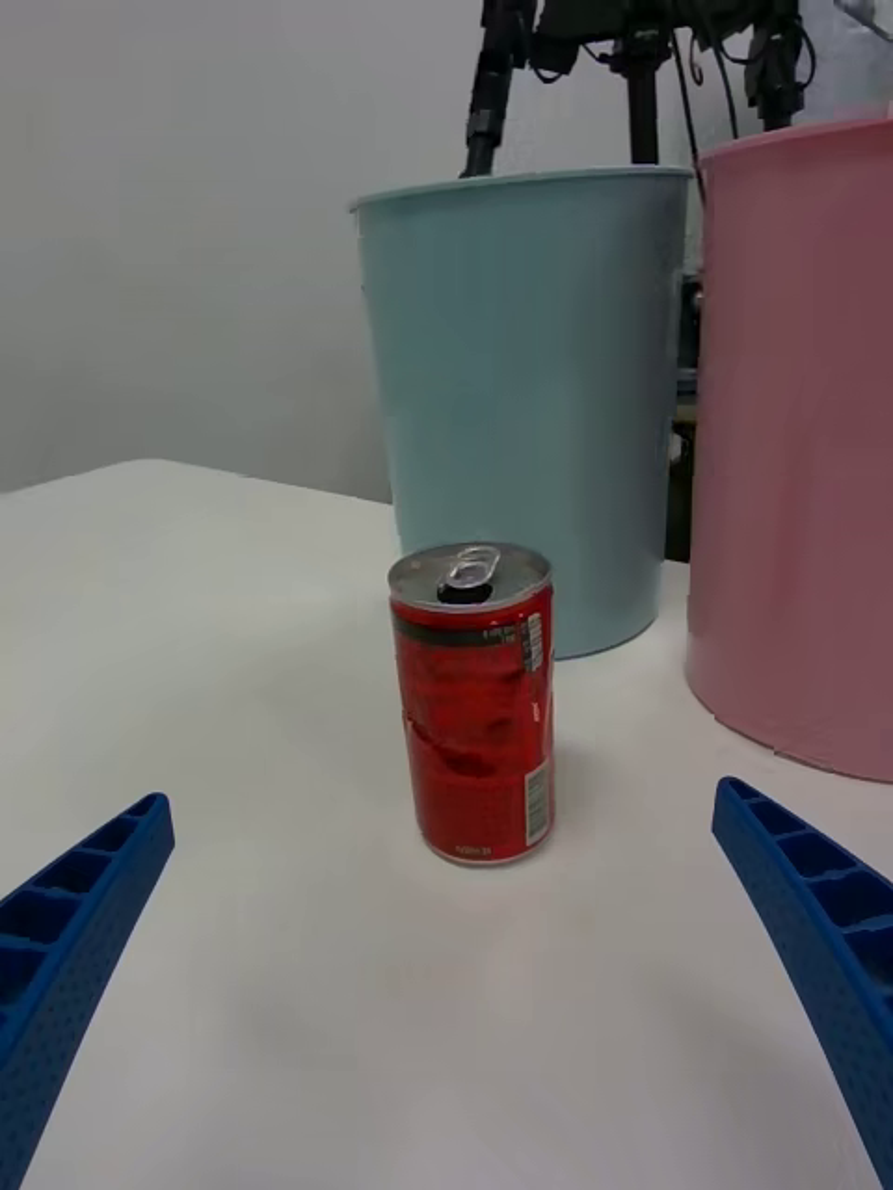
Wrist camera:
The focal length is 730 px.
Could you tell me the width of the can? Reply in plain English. Somewhere near 4.8 centimeters.
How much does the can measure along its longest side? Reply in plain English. Around 11.1 centimeters, longest side.
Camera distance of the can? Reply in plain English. Maybe 22.2 centimeters.
